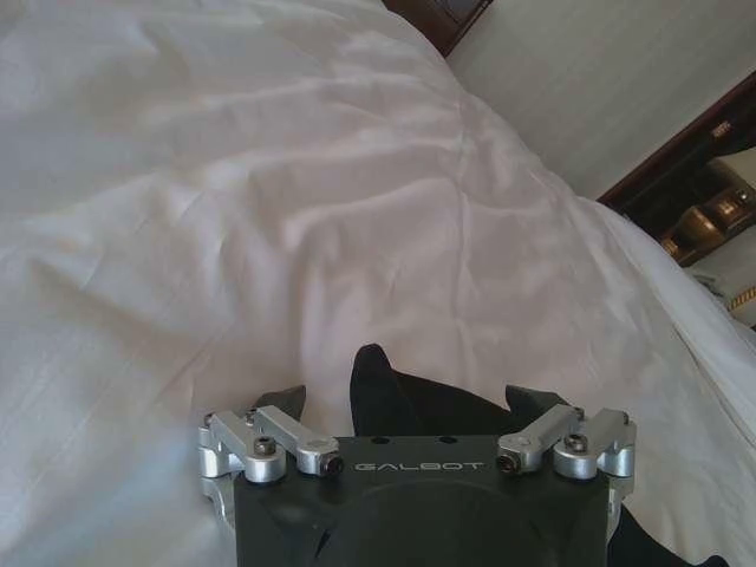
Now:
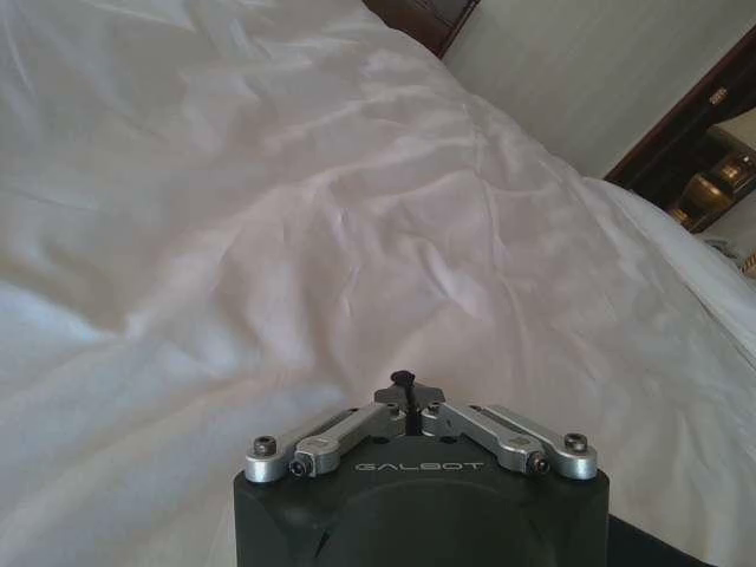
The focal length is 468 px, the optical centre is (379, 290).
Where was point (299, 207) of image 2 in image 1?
[157, 210]
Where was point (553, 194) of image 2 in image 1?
[543, 214]
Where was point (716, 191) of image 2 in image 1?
[710, 226]
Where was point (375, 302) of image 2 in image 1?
[239, 375]
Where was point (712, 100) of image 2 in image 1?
[715, 133]
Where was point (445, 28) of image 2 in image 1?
[454, 25]
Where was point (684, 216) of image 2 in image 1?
[675, 248]
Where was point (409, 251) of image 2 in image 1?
[328, 285]
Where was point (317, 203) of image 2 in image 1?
[191, 207]
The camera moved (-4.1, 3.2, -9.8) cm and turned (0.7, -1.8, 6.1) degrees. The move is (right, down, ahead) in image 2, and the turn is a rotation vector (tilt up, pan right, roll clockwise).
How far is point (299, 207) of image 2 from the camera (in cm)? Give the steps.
Same point in image 1: (157, 210)
Lens distortion: small
Corrected for the turn = (157, 210) rotated by (-0.7, 1.8, -6.1) degrees = (168, 240)
Shift in x = 168 - 299 = -131 px
Pixels from centre = 168 - 379 = -211 px
Depth = (focal length · move right - pixels from centre · move ahead) / shift = (468 · (-4.1) - (-211) · (-9.8)) / (-131) = (-1918.8 - 2067.8) / (-131) = -3986.6 / (-131) = 30.4 cm
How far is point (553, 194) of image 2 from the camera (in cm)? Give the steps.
Same point in image 1: (543, 214)
Lens distortion: small
Corrected for the turn = (543, 214) rotated by (-0.7, 1.8, -6.1) degrees = (550, 201)
Shift in y = 201 - 194 = 7 px, too small to triangulate
Depth by eye ≈ 87.4 cm
